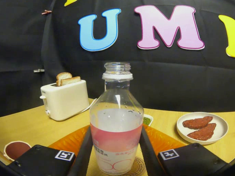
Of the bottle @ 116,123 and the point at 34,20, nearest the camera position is the bottle @ 116,123.
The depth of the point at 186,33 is 384 mm.
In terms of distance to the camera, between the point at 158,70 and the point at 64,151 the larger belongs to the point at 158,70.
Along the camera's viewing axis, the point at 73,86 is 458 mm out.
